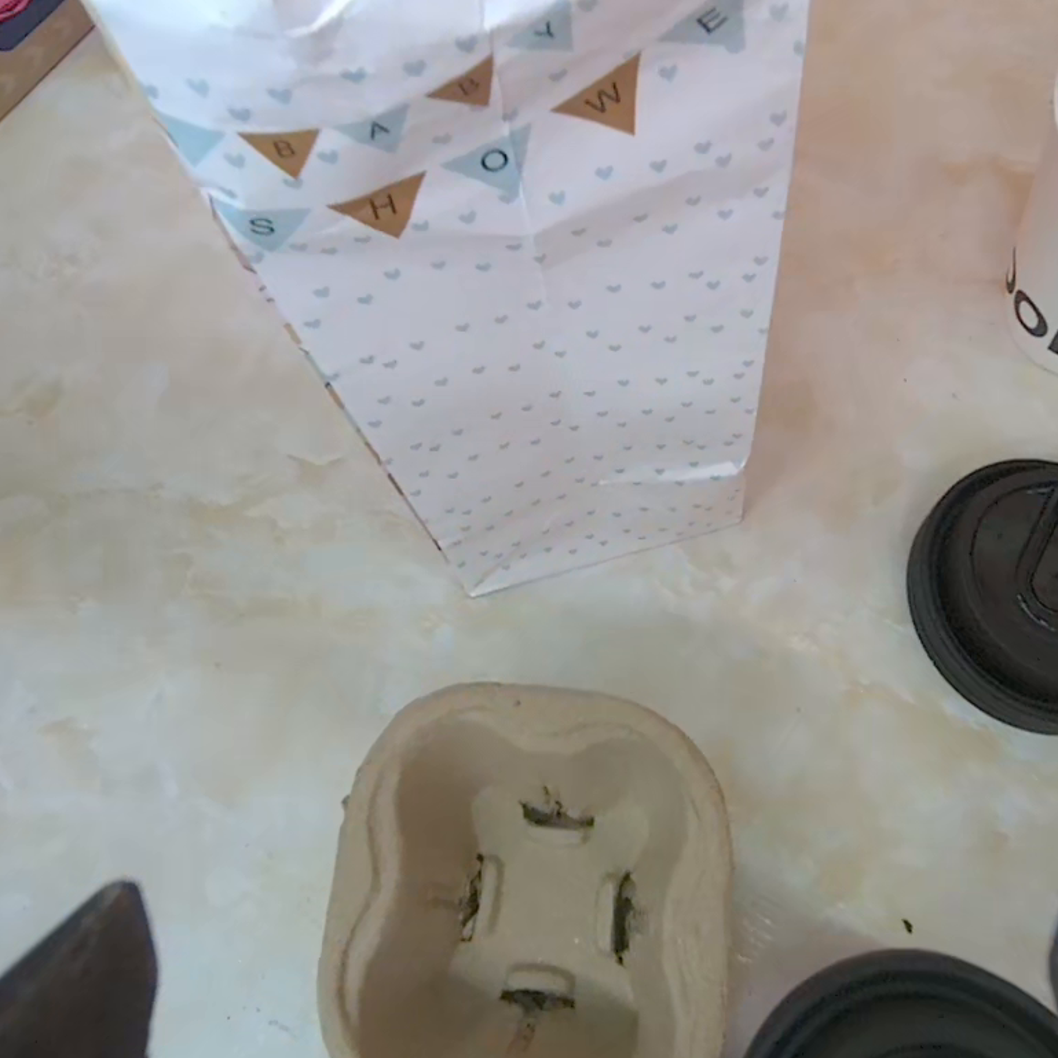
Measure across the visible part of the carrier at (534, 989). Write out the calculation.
Actual span ≈ 10.6 cm
Edge pixels: (319, 964), (728, 1012)
Span in the image = sqrt((728 - 319)^2 + (1012 - 964)^2) = 412 px
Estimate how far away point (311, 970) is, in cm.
31.2
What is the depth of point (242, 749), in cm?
34.6
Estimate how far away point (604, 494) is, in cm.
31.5
